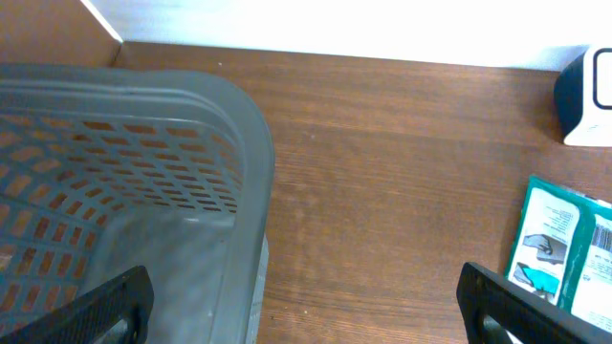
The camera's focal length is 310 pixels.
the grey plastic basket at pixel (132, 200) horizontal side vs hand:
left
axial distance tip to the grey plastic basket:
0.297 m
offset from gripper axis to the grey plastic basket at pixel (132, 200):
left: 0.243 m; down: 0.151 m
